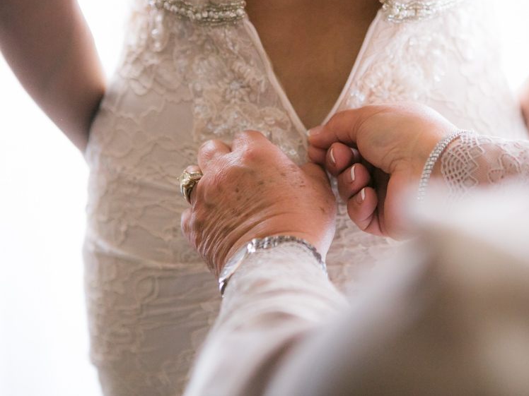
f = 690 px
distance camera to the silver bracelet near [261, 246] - 417 millimetres
